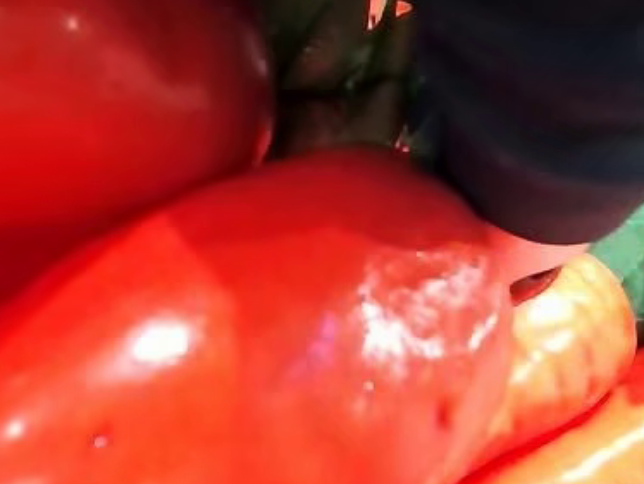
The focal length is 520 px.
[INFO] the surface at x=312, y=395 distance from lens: 6.9 centimetres
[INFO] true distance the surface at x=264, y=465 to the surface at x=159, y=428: 1.4 centimetres
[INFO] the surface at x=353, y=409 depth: 7.0 centimetres
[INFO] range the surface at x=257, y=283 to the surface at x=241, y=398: 1.5 centimetres
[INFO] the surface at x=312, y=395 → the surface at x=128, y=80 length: 4.8 centimetres
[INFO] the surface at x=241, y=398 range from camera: 6.6 centimetres
